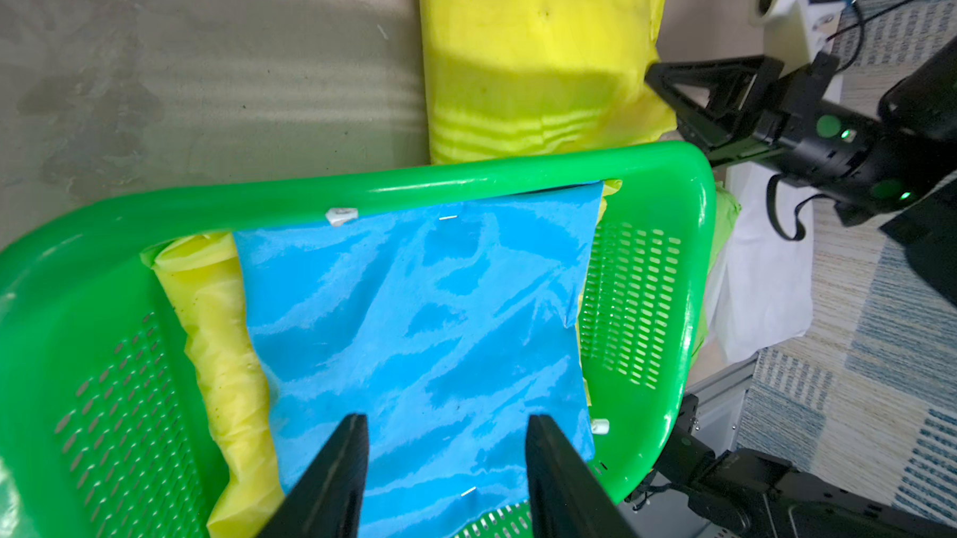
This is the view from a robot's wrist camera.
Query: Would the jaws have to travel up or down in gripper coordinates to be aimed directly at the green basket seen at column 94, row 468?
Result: down
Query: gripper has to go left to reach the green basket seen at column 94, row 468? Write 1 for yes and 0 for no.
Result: 1
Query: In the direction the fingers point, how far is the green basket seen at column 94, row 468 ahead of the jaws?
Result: 1.5 centimetres
